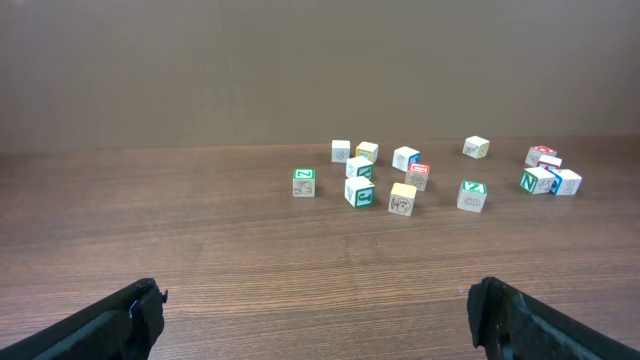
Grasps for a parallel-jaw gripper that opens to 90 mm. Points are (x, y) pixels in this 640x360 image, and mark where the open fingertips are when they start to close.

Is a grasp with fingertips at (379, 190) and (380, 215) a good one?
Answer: No

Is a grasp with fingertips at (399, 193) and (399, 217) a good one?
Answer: Yes

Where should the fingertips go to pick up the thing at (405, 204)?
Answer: [[382, 200], [421, 209]]

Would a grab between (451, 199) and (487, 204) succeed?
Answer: Yes

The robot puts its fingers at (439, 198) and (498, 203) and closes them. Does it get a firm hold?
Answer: Yes

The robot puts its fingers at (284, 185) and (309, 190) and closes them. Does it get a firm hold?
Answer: No

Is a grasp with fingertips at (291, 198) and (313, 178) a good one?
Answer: Yes

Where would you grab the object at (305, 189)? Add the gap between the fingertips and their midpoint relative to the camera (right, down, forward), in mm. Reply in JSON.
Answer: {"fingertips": [[289, 188], [319, 189]], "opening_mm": 42, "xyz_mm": [-22, 11, 467]}

